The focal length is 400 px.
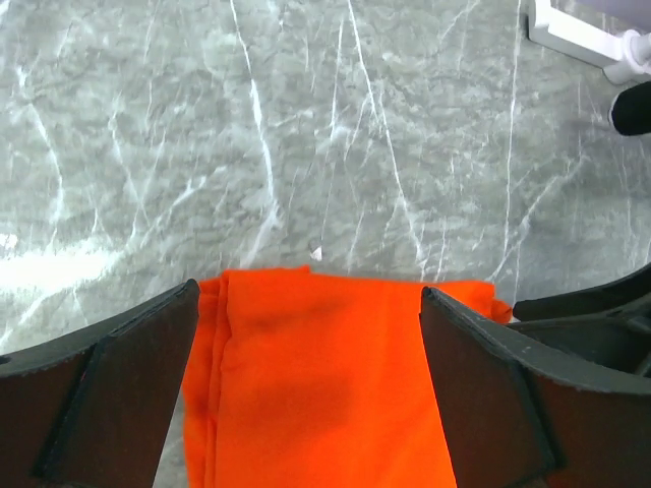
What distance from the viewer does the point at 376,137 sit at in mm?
317

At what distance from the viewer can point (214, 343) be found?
0.23 m

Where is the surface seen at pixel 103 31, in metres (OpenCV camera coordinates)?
(-0.130, -0.127, 0.231)

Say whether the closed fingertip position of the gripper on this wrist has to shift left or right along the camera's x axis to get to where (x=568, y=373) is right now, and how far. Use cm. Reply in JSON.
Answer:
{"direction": "right", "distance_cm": 4.9}

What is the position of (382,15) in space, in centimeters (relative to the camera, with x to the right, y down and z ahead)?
(5.0, -19.4, 33.2)

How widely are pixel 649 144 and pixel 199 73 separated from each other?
0.59m

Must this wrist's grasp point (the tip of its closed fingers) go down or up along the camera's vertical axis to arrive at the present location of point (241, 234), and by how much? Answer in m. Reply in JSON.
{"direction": "up", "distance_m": 0.026}

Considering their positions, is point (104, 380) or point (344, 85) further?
point (344, 85)

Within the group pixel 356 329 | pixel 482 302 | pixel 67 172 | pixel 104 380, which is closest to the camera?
pixel 104 380

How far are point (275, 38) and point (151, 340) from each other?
24.7 cm

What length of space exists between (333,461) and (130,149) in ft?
0.74

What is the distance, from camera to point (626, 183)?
0.49 m

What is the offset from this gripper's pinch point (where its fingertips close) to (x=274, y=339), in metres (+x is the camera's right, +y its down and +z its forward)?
(-0.024, 0.038, 0.089)

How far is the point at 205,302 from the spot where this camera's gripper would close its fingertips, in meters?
0.11

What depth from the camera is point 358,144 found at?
0.31 meters

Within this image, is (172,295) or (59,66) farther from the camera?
(59,66)

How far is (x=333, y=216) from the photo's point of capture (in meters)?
0.29

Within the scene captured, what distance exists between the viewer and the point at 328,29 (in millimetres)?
305

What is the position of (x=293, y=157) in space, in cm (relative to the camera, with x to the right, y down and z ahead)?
(-2.2, -6.3, 28.1)

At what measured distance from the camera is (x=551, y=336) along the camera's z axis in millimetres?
247

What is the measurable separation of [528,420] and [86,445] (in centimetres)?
8.6

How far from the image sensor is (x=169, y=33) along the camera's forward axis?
249 millimetres

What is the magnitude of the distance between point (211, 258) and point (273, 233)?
0.147 feet

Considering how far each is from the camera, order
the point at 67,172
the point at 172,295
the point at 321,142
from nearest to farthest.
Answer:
the point at 172,295
the point at 67,172
the point at 321,142

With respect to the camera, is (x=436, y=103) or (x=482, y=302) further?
(x=436, y=103)

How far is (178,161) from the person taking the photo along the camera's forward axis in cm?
24.4

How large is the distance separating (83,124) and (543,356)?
24.7 cm
